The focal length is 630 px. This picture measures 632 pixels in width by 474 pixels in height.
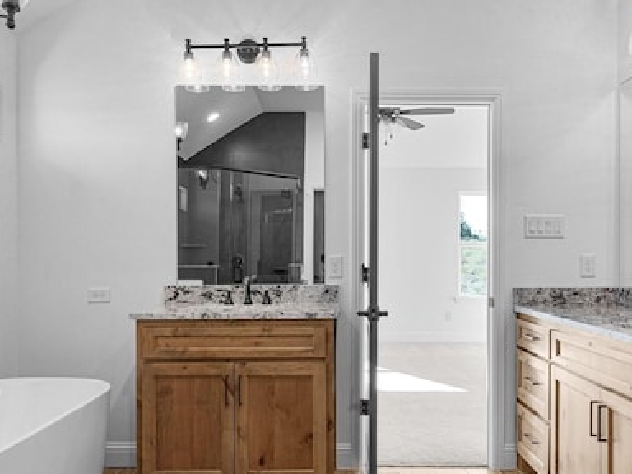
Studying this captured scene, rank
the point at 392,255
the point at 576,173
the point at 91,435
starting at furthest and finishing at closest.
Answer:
the point at 392,255 → the point at 576,173 → the point at 91,435

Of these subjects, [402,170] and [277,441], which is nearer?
[277,441]

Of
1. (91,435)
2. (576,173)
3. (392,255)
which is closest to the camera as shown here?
(91,435)

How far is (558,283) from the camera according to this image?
11.3ft

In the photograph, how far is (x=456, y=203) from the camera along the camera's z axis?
28.3 feet

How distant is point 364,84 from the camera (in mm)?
3459

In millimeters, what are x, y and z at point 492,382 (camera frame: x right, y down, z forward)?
(976, 804, 3428)

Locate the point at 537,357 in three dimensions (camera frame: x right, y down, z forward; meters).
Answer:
(1.09, 0.60, 3.07)

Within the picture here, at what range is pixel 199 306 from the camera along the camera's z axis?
3388 mm

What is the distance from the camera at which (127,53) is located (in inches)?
138

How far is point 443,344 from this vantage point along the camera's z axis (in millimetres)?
8333

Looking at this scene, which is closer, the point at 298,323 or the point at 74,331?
the point at 298,323

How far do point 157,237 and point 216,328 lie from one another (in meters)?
0.83

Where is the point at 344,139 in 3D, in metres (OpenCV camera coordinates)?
(0.16, -0.53, 3.47)

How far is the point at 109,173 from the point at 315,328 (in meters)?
1.49

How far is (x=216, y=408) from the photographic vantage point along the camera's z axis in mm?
2847

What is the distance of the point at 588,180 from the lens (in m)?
3.45

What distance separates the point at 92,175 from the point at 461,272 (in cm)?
608

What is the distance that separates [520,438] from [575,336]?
0.99m

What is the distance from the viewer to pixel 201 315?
9.49 feet

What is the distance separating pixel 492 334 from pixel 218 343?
1528mm

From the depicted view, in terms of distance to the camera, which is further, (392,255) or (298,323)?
(392,255)

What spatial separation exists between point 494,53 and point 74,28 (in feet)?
7.48
